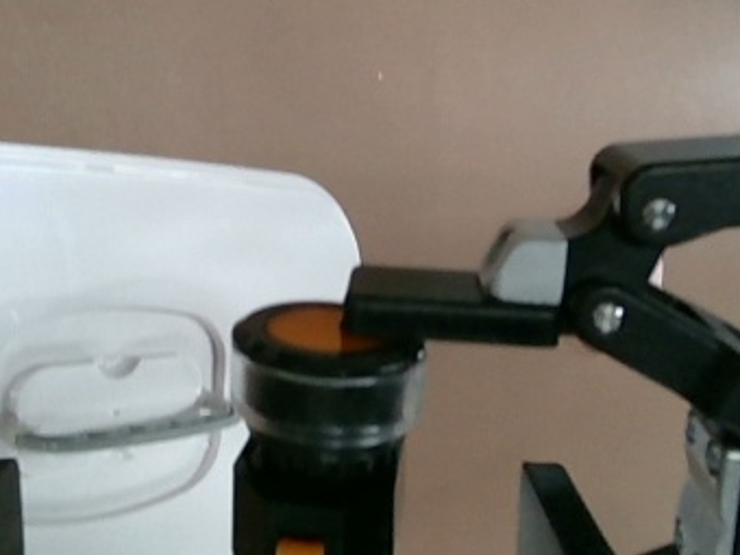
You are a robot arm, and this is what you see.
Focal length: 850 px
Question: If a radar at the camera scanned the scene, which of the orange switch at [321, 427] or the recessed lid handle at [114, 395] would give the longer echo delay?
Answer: The recessed lid handle

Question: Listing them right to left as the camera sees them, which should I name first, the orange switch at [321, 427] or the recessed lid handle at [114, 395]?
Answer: The orange switch

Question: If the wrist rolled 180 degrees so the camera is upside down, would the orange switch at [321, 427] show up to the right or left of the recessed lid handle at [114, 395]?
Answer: Left

